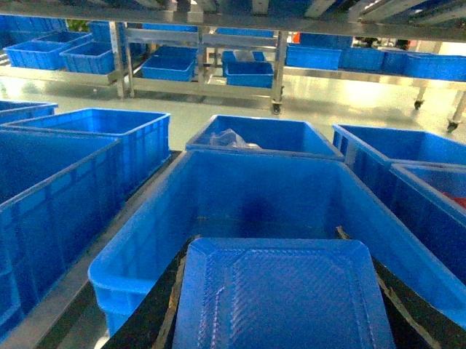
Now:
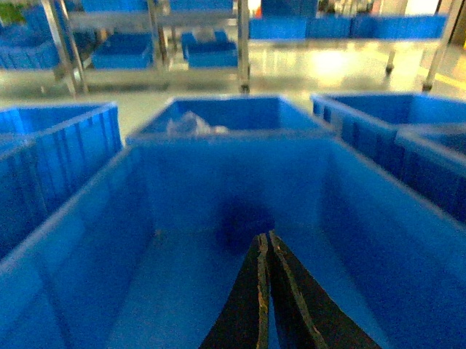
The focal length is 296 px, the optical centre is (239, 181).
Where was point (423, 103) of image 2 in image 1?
[431, 142]
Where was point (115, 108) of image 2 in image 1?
[168, 117]
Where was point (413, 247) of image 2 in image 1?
[376, 238]
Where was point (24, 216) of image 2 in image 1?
[108, 192]
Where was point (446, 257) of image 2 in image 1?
[390, 242]
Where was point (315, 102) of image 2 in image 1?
[336, 130]
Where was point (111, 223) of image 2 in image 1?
[178, 202]
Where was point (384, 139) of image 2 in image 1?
[383, 168]
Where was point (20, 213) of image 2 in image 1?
[106, 190]
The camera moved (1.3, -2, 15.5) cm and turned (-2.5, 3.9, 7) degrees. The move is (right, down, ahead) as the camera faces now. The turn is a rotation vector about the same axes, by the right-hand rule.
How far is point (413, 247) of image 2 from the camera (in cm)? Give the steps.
Match in image 1: (376, 238)
Lens distortion: small
With the camera's turn undone = (376, 238) rotated by (2.5, -3.9, -7) degrees = (356, 208)
Disparity in x = 356 - 413 = -57 px
Pixels from centre = 356 - 239 = 117 px
Depth = (focal length · move right - pixels from centre · move ahead) / disparity = (296 · 1.3 - 117 · 15.5) / (-57) = (384.8 - 1813.5) / (-57) = -1428.7 / (-57) = 25.1 cm
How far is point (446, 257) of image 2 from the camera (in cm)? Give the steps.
Match in image 1: (390, 242)
Lens distortion: small
With the camera's turn undone = (390, 242) rotated by (2.5, -3.9, -7) degrees = (370, 210)
Disparity in x = 370 - 446 = -76 px
Pixels from centre = 370 - 239 = 131 px
Depth = (focal length · move right - pixels from centre · move ahead) / disparity = (296 · 1.3 - 131 · 15.5) / (-76) = (384.8 - 2030.5) / (-76) = -1645.7 / (-76) = 21.7 cm
